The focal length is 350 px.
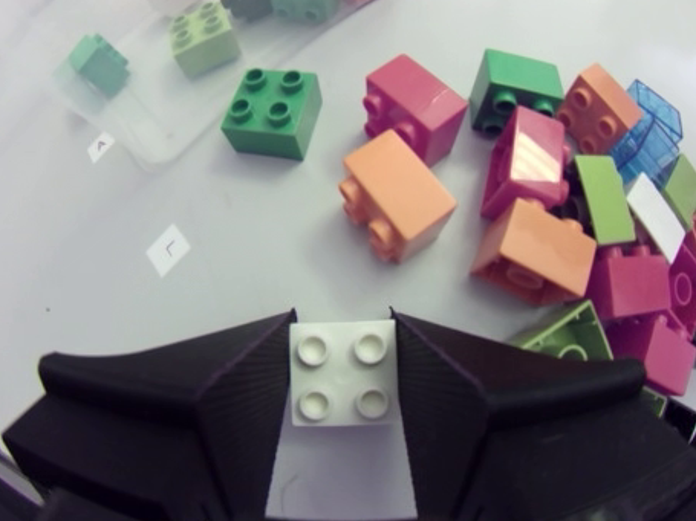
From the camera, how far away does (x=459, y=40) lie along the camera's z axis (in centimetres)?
14.6

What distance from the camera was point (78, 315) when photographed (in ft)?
0.413

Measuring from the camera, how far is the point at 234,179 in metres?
0.135

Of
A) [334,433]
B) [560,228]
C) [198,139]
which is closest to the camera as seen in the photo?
[560,228]

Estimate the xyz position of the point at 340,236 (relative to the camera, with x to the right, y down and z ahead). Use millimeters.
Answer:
(-3, -9, 127)

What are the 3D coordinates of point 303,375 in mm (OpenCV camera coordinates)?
(-13, 34, 97)

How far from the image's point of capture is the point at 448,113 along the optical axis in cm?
10.1

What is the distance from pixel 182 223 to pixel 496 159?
0.130 m

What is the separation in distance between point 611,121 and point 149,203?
7.92 inches

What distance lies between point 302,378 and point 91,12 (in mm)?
125

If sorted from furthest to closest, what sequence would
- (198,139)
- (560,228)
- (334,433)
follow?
1. (198,139)
2. (334,433)
3. (560,228)

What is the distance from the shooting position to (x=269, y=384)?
7.8 centimetres

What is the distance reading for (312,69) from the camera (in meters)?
0.146

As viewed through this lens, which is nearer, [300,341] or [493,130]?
[300,341]

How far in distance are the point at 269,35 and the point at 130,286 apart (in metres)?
0.126

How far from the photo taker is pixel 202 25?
0.096 meters

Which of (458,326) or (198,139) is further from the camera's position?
(198,139)

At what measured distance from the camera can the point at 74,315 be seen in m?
0.126

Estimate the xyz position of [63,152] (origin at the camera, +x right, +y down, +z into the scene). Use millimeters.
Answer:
(-172, -61, 149)

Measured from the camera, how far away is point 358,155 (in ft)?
0.326

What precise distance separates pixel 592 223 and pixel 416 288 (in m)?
0.065

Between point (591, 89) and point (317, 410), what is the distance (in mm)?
156

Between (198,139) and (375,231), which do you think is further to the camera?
(198,139)
